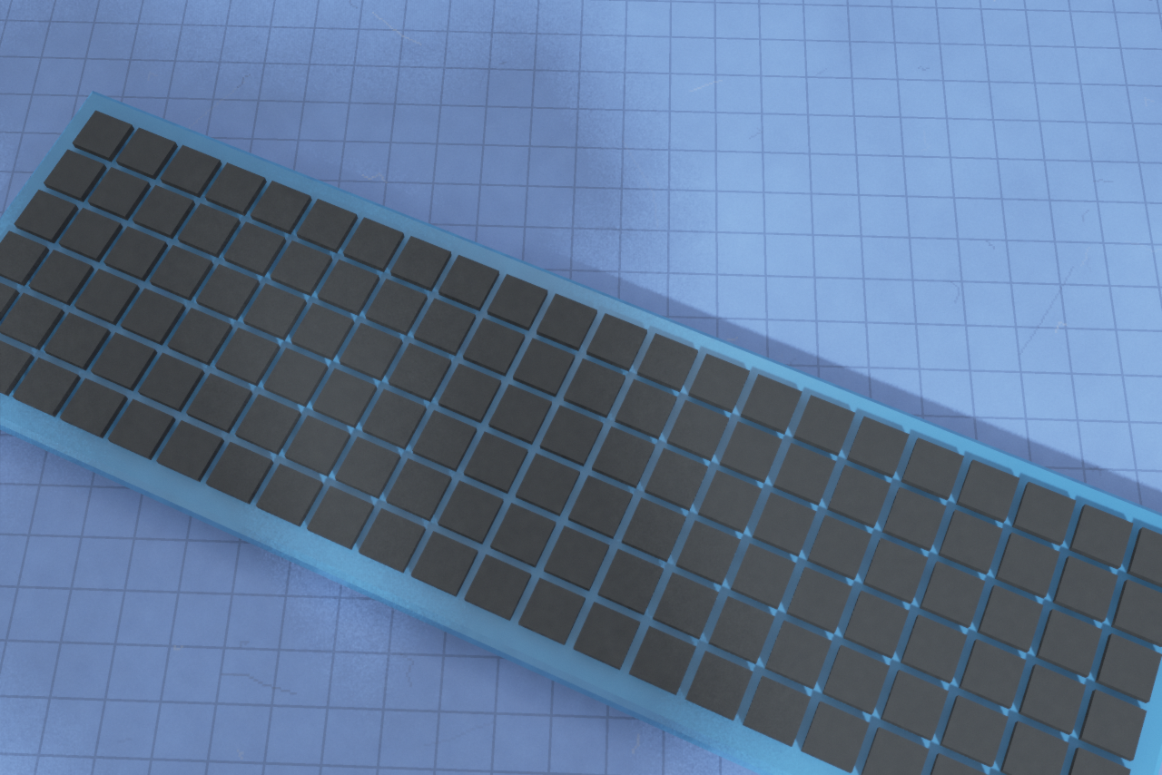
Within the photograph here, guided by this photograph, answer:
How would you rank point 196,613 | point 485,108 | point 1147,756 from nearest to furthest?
point 1147,756 < point 196,613 < point 485,108

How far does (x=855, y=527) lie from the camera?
42.0 cm

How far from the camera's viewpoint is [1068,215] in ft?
1.593

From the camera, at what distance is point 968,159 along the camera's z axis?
0.496 metres

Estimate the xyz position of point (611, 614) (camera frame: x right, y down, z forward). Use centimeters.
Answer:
(1.0, 7.2, 40.9)

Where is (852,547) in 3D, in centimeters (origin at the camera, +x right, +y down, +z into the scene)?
(8.7, 5.2, 41.7)

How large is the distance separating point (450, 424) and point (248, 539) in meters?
0.077

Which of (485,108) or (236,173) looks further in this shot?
(485,108)

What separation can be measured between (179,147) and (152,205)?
2.8 centimetres

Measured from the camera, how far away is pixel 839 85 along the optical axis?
51.0 centimetres

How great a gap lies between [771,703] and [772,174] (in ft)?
0.665

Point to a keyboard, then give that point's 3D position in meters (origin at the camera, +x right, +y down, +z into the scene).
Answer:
(570, 473), at (-0.003, 0.028, 0.428)

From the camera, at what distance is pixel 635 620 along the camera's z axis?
0.408m

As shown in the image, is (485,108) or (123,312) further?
(485,108)

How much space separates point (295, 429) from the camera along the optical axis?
0.438m

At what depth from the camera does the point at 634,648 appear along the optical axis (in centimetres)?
40.8

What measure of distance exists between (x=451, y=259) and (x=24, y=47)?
206 millimetres

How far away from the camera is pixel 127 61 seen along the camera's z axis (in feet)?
1.694
